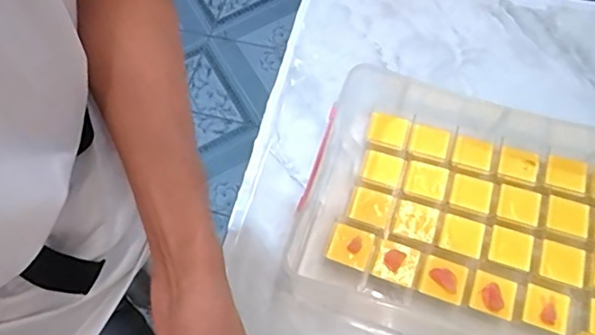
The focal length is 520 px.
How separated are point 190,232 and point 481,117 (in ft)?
1.22

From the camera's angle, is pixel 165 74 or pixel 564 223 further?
pixel 564 223

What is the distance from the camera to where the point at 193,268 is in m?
0.37

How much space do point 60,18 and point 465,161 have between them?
448 mm

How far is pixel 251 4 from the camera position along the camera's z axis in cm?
178.3

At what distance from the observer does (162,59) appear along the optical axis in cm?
36.6

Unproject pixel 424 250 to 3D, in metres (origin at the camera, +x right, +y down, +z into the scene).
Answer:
(0.133, 0.086, 0.557)

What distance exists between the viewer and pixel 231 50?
1.69 meters

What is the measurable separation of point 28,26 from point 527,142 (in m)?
0.52

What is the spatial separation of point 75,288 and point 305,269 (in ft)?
0.84

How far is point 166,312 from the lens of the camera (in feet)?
1.24

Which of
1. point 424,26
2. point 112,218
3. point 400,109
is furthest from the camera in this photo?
point 424,26

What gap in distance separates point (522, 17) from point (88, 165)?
0.60 m

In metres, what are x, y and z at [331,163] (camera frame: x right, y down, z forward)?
(0.040, -0.005, 0.626)

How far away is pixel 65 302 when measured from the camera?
39.5cm

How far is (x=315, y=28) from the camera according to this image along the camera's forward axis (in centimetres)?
73.0

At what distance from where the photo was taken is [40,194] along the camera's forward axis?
29.5 centimetres

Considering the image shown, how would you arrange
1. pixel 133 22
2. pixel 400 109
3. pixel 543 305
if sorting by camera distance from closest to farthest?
pixel 133 22, pixel 543 305, pixel 400 109

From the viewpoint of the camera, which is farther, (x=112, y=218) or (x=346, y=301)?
(x=346, y=301)

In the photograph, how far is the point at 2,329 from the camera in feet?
1.21

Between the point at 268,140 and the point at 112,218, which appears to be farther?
the point at 268,140

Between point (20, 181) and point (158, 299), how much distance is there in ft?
0.49

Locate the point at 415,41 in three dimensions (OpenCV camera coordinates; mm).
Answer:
(160, -173, 709)
